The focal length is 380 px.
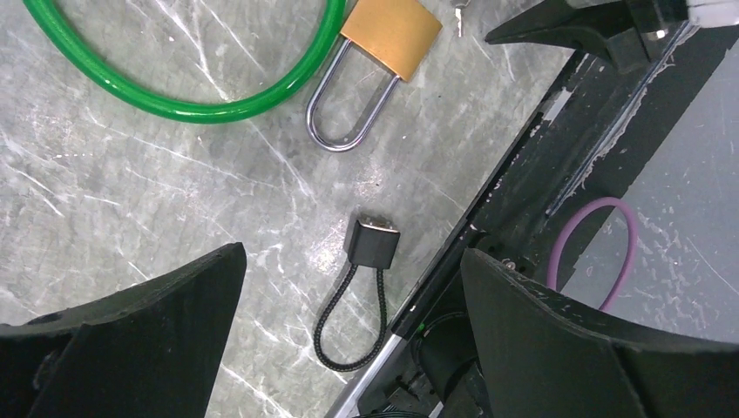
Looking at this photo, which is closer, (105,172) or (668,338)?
(668,338)

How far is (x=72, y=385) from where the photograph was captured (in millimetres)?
63

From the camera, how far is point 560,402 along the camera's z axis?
7.4 cm

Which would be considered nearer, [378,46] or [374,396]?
[378,46]

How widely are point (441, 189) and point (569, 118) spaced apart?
4.89 inches

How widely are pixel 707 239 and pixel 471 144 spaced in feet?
0.979

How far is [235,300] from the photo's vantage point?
0.142 metres

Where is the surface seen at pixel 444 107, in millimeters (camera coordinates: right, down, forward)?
(57, -78, 284)

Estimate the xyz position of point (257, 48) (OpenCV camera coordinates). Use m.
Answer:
(-0.072, -0.106, 0.243)

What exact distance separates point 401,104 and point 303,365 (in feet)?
0.748

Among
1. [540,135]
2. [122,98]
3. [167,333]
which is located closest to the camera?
[167,333]

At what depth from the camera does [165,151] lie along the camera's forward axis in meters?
0.247

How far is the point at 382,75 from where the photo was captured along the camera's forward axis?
266mm

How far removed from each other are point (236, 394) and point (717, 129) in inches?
19.45

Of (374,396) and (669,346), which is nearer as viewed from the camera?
(669,346)

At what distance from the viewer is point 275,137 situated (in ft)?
0.856

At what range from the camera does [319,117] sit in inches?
10.42

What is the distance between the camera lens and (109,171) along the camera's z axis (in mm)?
242

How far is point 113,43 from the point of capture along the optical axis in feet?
0.733

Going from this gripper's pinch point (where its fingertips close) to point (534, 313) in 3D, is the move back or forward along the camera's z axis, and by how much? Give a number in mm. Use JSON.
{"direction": "back", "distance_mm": 64}

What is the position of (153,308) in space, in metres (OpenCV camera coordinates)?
(-0.050, 0.023, 0.087)

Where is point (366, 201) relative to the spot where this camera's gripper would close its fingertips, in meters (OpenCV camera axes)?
(0.004, -0.025, 0.141)

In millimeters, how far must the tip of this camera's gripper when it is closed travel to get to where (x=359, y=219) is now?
144

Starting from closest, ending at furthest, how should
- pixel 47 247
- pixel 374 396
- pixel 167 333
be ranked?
pixel 167 333 → pixel 47 247 → pixel 374 396

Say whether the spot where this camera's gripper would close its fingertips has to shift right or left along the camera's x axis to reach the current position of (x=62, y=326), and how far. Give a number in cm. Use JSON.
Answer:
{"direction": "left", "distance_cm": 5.1}

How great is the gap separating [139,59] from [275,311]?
0.198 metres

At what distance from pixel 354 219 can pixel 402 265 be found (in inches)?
2.34
